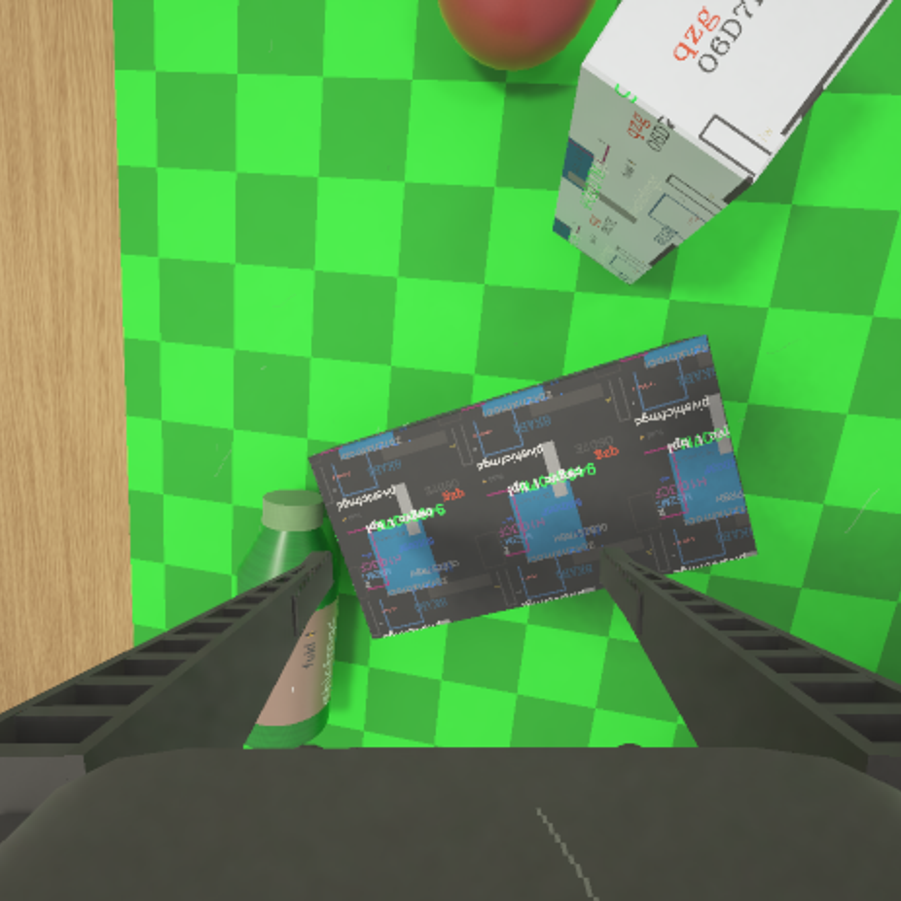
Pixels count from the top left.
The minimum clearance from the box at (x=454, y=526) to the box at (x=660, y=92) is 3.1 centimeters.
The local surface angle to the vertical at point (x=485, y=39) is 12°.
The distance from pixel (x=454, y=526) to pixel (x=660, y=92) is 17.2 centimeters.
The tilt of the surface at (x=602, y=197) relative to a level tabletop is 90°.
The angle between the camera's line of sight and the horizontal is 77°.
